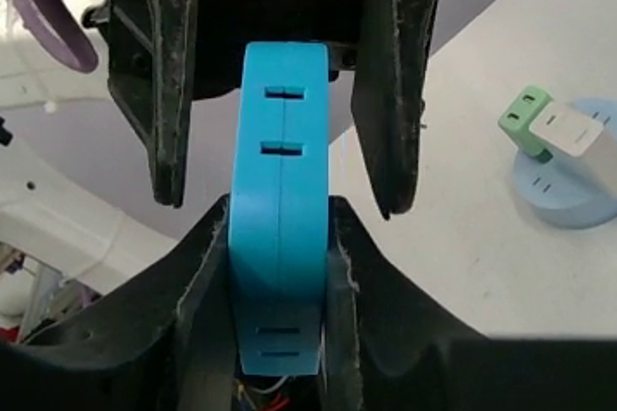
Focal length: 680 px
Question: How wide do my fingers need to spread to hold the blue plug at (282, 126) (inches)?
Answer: The blue plug at (282, 126) is roughly 0.6 inches across.

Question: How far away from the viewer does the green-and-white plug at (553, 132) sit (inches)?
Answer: The green-and-white plug at (553, 132) is at a depth of 18.1 inches.

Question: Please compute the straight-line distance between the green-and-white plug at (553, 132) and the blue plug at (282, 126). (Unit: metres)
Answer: Going straight from the green-and-white plug at (553, 132) to the blue plug at (282, 126) covers 0.375 metres.

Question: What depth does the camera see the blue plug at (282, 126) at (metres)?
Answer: Seen from the camera, the blue plug at (282, 126) lies at a depth of 0.123 metres.

